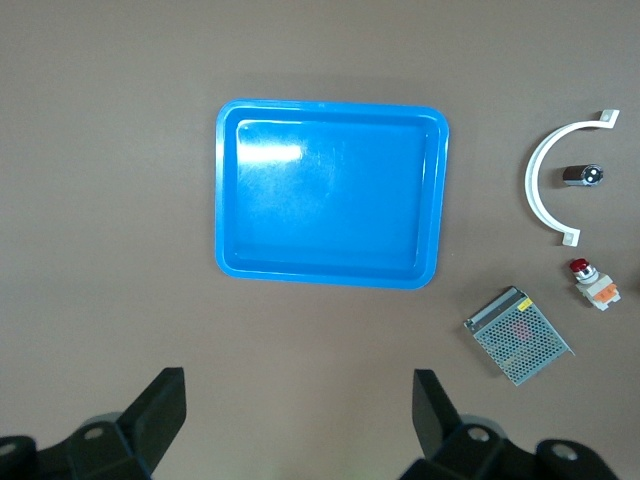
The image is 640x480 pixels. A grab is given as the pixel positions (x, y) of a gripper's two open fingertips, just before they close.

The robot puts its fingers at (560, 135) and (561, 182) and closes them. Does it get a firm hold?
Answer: No

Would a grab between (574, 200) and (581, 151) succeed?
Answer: Yes

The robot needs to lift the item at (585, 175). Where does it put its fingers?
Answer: [[577, 193], [579, 158]]

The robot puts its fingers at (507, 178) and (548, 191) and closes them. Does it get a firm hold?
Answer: Yes

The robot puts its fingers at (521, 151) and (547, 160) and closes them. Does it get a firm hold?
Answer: Yes

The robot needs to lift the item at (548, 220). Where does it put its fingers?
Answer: [[518, 166], [540, 170]]

